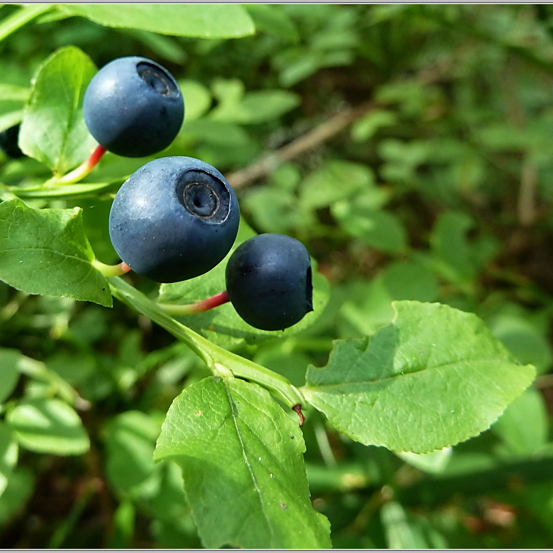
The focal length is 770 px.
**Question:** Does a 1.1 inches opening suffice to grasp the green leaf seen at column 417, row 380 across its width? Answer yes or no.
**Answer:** Yes

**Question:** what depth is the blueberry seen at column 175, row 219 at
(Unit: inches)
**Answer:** Roughly 1.9 inches

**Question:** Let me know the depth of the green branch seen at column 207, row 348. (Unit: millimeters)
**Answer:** Roughly 55 millimeters

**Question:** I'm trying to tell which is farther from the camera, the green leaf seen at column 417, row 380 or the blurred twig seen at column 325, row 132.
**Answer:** The blurred twig

